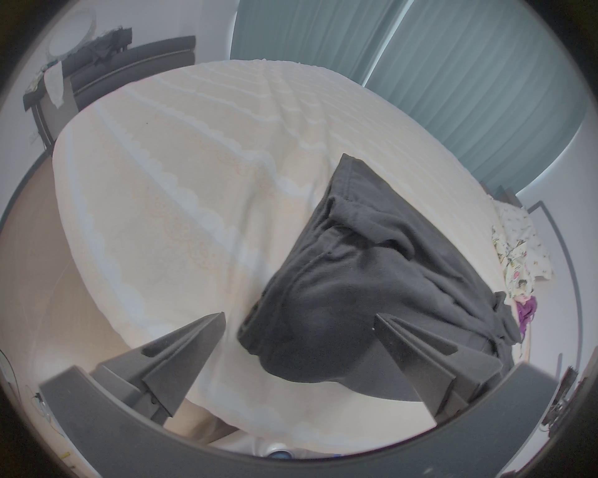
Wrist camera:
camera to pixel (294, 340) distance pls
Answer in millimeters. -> 88 millimeters
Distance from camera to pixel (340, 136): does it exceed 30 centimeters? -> nope
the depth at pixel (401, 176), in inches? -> 9.2 inches
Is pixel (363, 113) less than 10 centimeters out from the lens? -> nope
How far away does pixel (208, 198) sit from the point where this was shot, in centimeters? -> 11.6 centimeters
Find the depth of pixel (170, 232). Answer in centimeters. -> 9.6 centimeters
